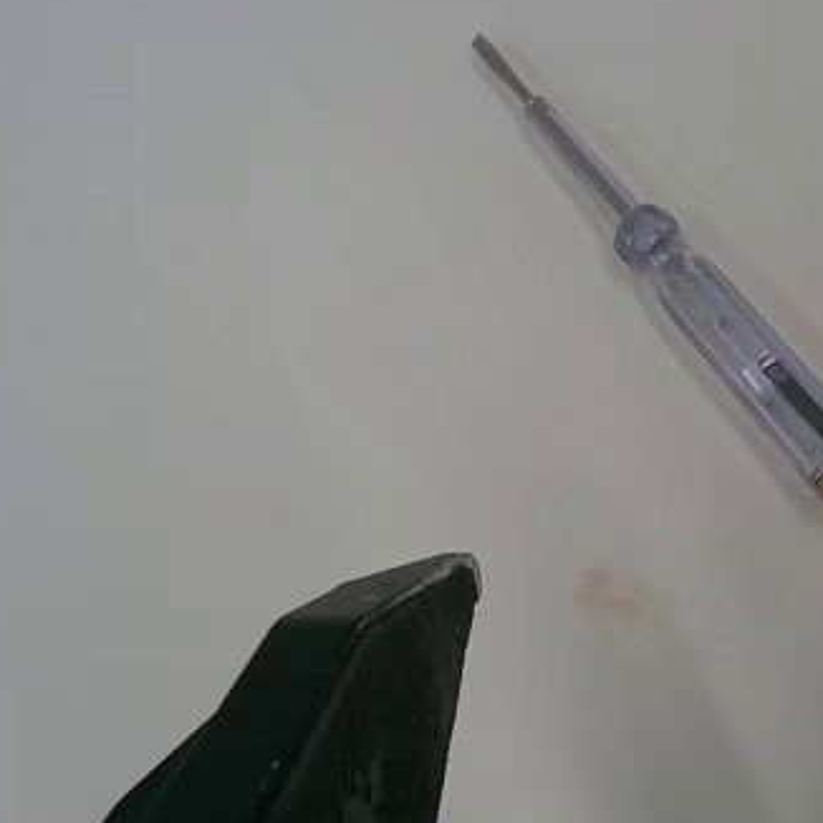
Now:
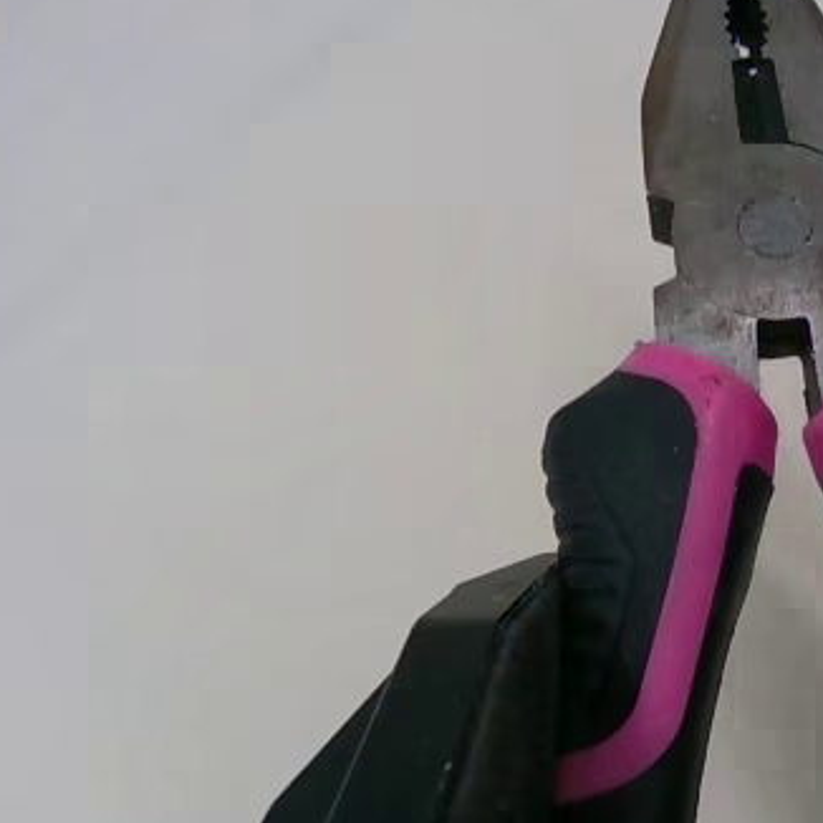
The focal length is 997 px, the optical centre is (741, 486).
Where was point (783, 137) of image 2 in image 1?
out of view
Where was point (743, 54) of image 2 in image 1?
out of view
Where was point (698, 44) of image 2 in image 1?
out of view
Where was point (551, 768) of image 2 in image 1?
on the gripper
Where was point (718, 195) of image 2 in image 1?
out of view
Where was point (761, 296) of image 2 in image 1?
out of view
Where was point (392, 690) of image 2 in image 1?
on the gripper
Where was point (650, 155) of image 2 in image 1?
out of view
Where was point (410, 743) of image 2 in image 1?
on the gripper
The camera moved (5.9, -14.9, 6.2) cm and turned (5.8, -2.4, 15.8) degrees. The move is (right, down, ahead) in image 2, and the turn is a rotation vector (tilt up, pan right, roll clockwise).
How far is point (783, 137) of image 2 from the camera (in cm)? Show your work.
Match in image 1: out of view, so can't triangulate
Depth by eye ~ 11.0 cm
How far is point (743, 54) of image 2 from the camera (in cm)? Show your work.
Match in image 1: out of view, so can't triangulate
Depth by eye ~ 11.5 cm
